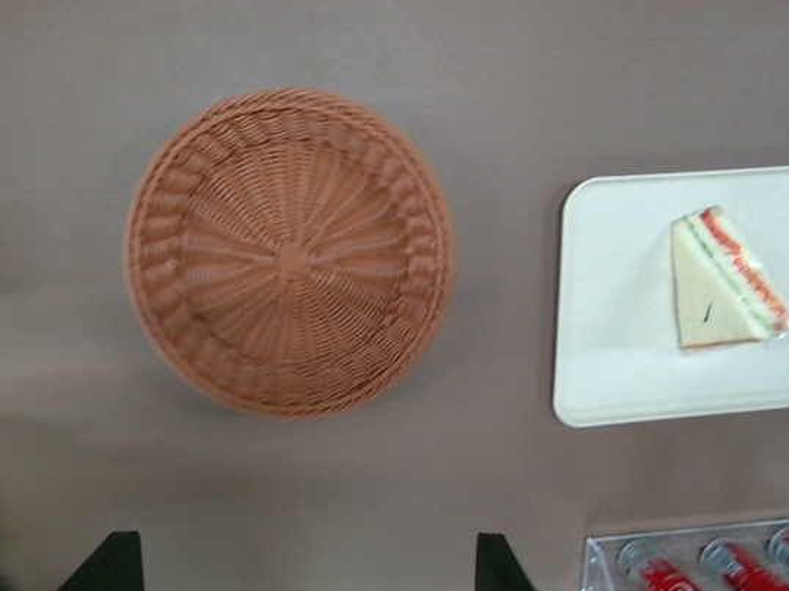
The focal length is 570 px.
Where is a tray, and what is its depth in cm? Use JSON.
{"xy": [624, 370], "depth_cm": 62.6}
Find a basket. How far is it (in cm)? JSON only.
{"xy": [291, 233], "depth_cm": 54.1}
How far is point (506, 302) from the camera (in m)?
0.594
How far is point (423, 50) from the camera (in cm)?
51.6
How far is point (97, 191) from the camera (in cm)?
52.9
